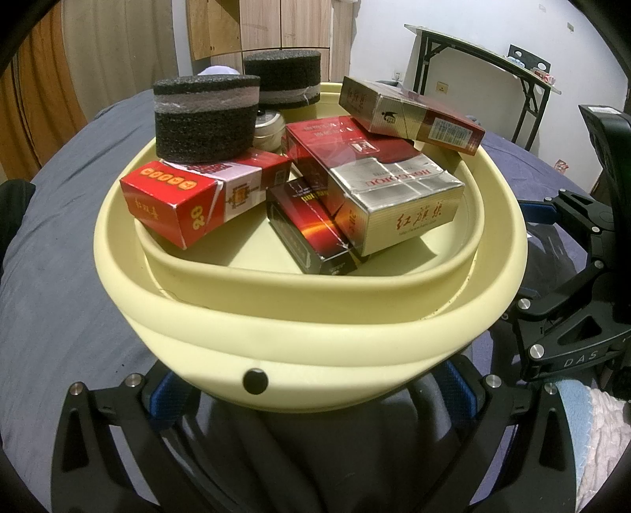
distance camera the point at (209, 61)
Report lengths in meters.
1.25
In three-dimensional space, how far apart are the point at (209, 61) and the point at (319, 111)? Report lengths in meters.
1.87
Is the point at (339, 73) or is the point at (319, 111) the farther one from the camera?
point at (339, 73)
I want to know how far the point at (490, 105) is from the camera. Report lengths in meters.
1.20
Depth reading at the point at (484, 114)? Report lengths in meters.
1.28
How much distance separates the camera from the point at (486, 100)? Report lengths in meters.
1.19
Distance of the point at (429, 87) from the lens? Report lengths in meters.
1.36
